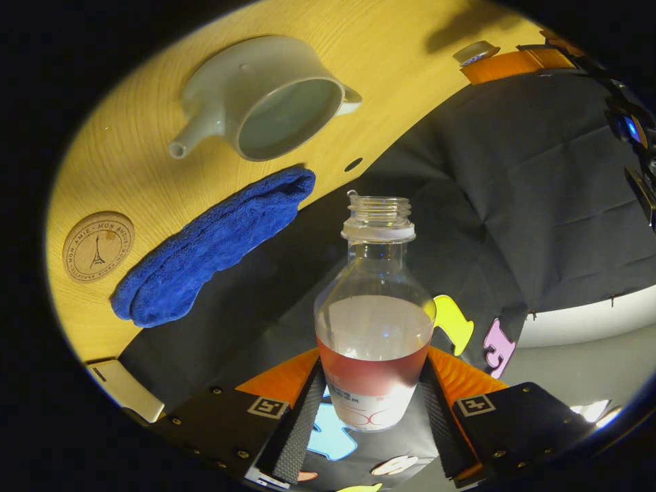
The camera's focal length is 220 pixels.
deeper of the spot at pixel x=214, y=137 and the spot at pixel x=253, y=342 - The spot at pixel x=253, y=342.
the spot at pixel x=406, y=234 depth - 0.082 meters.
the spot at pixel x=374, y=403 camera depth - 0.082 meters.
the spot at pixel x=236, y=199 depth from viewpoint - 0.252 meters.
real distance the spot at pixel x=253, y=342 to the spot at pixel x=371, y=225 - 0.447 meters.
range to the spot at pixel x=371, y=225 - 0.084 meters.
the spot at pixel x=527, y=296 z distance from camera - 0.619 meters.
